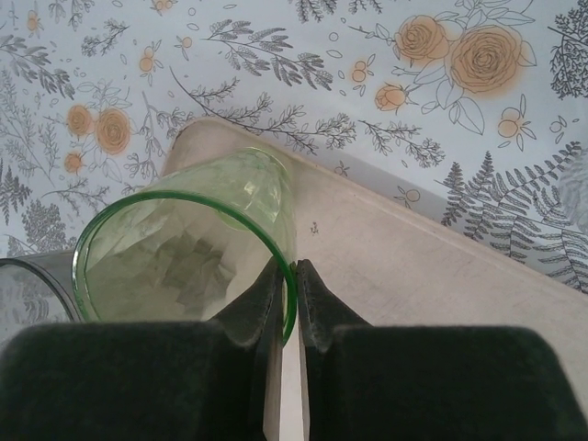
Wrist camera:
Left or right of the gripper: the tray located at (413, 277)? right
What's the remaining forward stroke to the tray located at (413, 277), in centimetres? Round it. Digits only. 4
